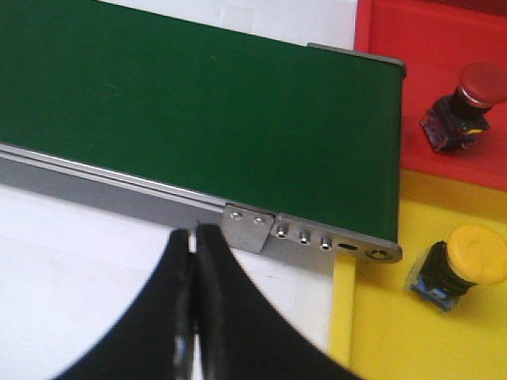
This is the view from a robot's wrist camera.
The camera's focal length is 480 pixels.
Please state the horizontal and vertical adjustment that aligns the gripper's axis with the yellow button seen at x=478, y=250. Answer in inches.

Right 6.7 inches, down 3.9 inches.

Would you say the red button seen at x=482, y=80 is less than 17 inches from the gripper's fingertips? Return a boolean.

True

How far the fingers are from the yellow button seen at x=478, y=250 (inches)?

Roughly 9.9 inches.

